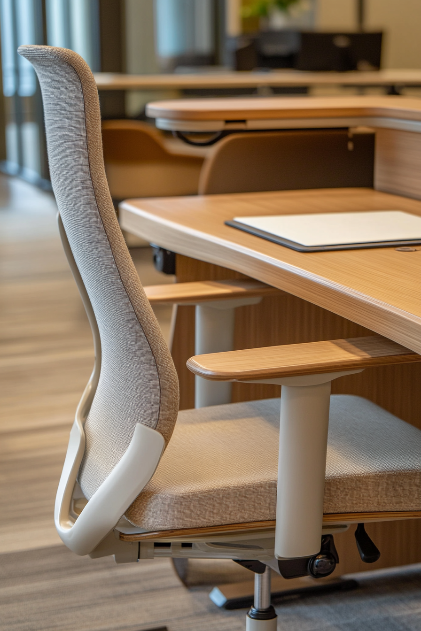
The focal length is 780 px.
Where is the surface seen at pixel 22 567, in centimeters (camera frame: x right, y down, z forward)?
(-40, 54, 167)

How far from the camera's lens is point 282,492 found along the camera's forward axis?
0.93 metres

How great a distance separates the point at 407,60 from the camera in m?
8.09

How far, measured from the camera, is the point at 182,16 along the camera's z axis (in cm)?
732

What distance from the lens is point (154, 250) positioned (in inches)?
62.6

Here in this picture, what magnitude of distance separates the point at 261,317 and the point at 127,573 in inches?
24.3

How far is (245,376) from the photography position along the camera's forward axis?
85 cm

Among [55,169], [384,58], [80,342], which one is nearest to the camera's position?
[55,169]

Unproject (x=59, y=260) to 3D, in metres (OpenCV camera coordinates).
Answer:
(-0.94, -0.34, 4.84)

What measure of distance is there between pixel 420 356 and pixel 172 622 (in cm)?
85

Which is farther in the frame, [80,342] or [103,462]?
[80,342]

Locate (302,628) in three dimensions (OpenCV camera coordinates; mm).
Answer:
(172, 587, 1459)

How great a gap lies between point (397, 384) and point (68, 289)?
9.28 ft

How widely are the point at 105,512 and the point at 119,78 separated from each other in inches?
140

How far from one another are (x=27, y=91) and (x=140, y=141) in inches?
170

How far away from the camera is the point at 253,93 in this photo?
511cm

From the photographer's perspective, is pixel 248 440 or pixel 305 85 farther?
pixel 305 85

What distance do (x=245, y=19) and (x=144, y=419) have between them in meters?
7.69

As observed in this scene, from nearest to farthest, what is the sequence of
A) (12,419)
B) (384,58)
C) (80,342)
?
1. (12,419)
2. (80,342)
3. (384,58)

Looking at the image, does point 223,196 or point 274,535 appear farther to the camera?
point 223,196

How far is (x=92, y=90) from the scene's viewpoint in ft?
2.72

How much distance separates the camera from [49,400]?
2.64 meters

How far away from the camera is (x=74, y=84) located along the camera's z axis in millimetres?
818
